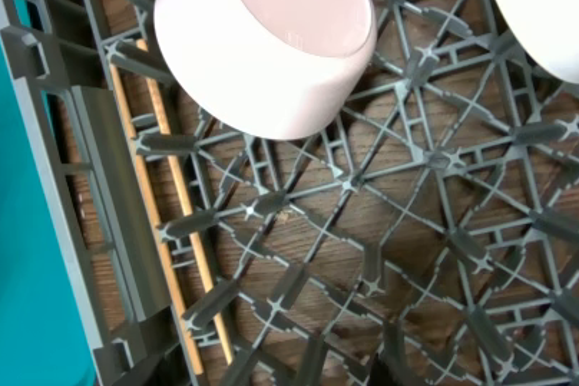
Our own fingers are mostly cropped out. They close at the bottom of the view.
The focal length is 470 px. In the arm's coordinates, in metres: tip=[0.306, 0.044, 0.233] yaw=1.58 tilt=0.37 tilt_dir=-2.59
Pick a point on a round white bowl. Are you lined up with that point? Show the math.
Round white bowl: pixel (265, 17)
Going straight down, the gripper lands at: (338, 221)
Error right in the image ≈ -0.028 m
Error up in the image ≈ 0.106 m
Image right, in the arm's axes = (cos(yaw), sin(yaw)) = (cos(1.58), sin(1.58)) = (-0.009, 1.000)
Image up, in the arm's axes = (-sin(yaw), cos(yaw)) = (-1.000, -0.009)
Move = error right × image right + error up × image up = -0.028 × (-0.009, 1.000) + 0.106 × (-1.000, -0.009) = (-0.106, -0.029) m
New position = tip + move = (0.306, 0.044) + (-0.106, -0.029) = (0.200, 0.015) m
Length of the move = √((-0.106)² + (-0.029)²) = 0.110 m
Lined up (within 0.02 m)? 0.110 ≥ 0.02, so no
